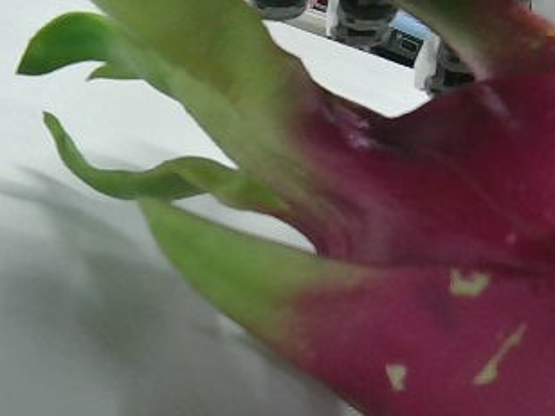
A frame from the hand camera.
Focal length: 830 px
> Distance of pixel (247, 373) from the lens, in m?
Roughly 0.203 meters.
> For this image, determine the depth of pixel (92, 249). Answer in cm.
Looks like 23.0 centimeters.
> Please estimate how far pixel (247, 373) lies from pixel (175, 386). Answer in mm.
Looks like 21 millimeters.
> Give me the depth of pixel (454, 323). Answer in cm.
Depth: 13.3 centimeters.
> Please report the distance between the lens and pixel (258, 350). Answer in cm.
About 21.4 centimeters from the camera.
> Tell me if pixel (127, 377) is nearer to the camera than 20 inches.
Yes
